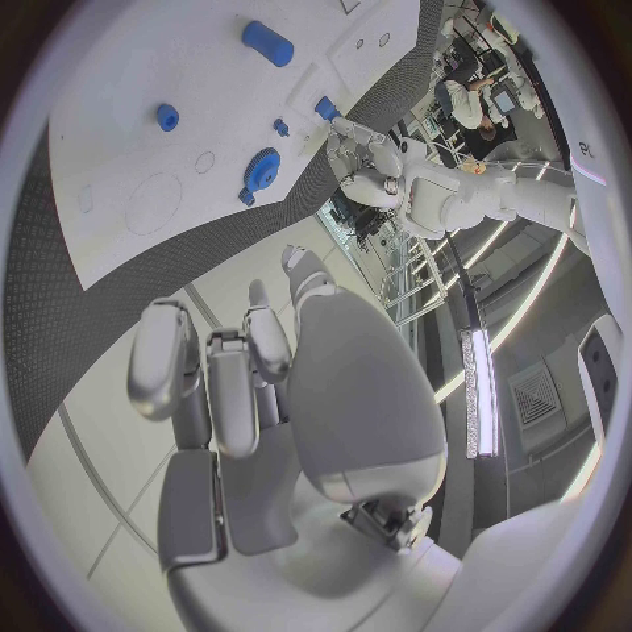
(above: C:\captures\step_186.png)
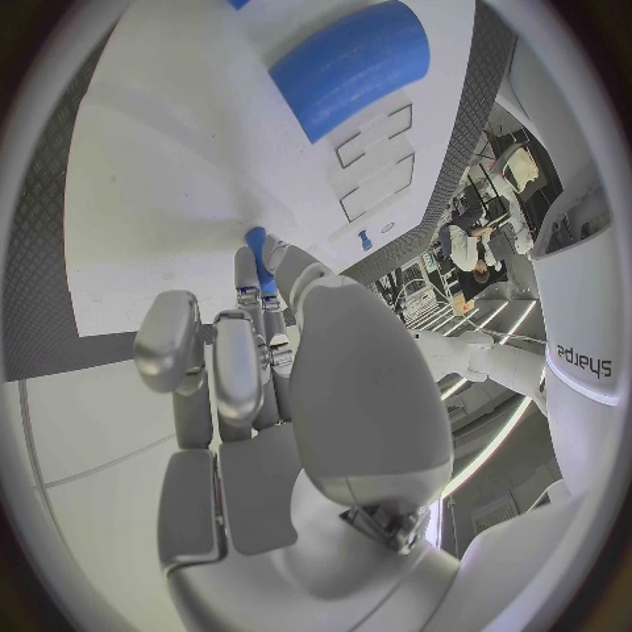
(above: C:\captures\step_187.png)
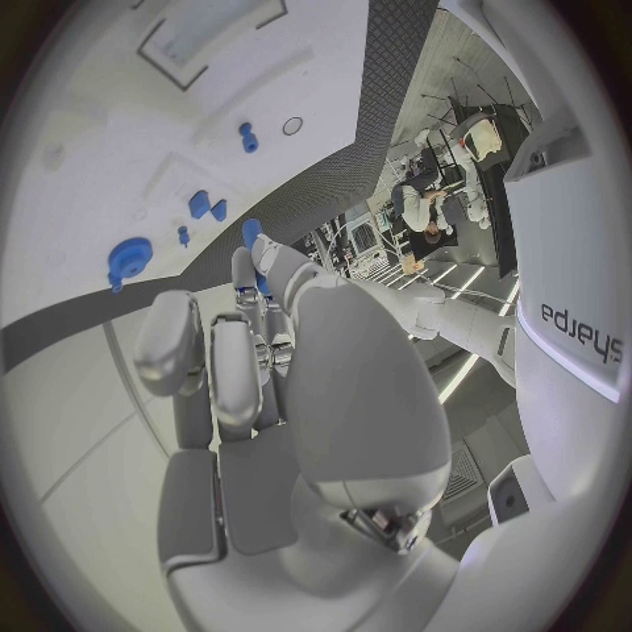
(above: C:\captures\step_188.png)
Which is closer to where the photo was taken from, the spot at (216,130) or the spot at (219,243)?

The spot at (216,130).

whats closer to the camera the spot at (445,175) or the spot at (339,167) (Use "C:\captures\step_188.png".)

The spot at (339,167).

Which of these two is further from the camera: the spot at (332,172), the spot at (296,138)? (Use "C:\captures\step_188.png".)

The spot at (332,172).

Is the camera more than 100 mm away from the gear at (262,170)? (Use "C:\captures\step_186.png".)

Yes.

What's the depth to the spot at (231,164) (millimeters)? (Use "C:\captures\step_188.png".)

Approx. 145 mm.

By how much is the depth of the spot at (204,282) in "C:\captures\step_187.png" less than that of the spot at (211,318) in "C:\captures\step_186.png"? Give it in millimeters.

765 mm.

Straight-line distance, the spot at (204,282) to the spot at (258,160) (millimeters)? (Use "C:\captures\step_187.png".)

Approx. 125 mm.

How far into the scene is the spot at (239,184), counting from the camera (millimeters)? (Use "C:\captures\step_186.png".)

Approx. 214 mm.

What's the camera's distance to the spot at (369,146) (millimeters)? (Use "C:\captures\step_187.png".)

Approx. 98 mm.

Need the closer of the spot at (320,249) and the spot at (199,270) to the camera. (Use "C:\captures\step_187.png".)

The spot at (199,270).

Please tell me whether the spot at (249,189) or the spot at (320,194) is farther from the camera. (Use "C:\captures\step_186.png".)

The spot at (320,194).

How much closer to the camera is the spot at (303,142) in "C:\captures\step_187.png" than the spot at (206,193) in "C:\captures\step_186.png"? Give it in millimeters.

88 mm.

